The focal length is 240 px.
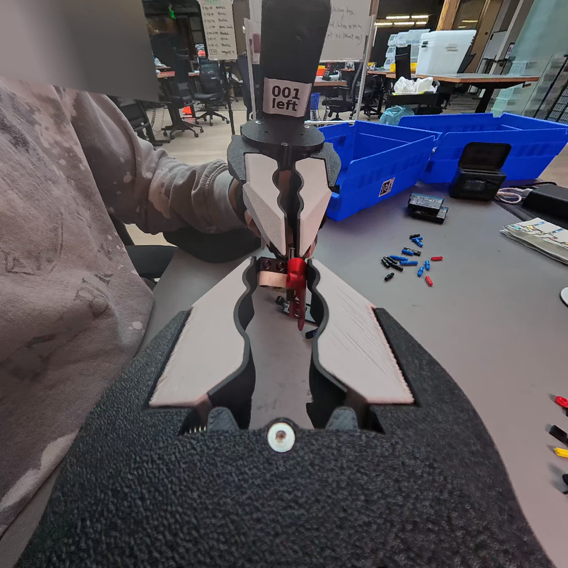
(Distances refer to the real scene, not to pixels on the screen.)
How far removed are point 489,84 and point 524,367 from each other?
351.3cm

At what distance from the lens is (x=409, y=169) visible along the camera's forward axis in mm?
472

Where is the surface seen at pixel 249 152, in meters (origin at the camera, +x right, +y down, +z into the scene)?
(-0.027, -0.104, 0.189)

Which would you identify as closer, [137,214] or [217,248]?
[217,248]

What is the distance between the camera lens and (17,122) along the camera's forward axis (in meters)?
0.185

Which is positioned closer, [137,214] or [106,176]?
[106,176]

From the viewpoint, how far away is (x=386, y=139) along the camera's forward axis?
54.7cm

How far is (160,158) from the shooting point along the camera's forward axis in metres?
0.376

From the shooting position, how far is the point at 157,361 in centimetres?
7.3

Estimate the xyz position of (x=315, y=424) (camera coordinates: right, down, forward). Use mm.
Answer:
(24, 110, 185)

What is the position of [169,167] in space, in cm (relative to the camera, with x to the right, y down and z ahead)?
(-17.4, -17.7, 36.3)

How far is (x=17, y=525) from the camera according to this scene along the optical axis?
0.147 metres

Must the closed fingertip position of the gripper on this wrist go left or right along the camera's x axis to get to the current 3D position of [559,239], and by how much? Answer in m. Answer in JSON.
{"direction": "right", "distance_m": 0.404}

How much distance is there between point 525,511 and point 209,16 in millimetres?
2671

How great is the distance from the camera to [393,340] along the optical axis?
0.081m

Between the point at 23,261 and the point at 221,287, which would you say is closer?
the point at 221,287

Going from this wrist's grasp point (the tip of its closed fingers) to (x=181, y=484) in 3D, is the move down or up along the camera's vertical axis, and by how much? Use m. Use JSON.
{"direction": "down", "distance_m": 0.052}

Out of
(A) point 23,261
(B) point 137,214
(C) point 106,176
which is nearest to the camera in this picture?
(A) point 23,261

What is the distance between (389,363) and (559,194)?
1.975 ft

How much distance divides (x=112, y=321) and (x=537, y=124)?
90.8cm

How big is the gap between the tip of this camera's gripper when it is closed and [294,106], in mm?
154

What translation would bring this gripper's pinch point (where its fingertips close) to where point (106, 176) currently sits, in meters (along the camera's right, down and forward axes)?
(-0.237, -0.130, 0.166)

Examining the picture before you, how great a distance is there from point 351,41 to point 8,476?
269.0 centimetres

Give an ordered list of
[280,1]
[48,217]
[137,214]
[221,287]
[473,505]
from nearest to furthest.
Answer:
[473,505], [221,287], [280,1], [48,217], [137,214]

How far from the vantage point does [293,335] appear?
24.8cm

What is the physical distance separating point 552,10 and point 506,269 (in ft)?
20.634

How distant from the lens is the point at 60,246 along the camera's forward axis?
0.199 meters
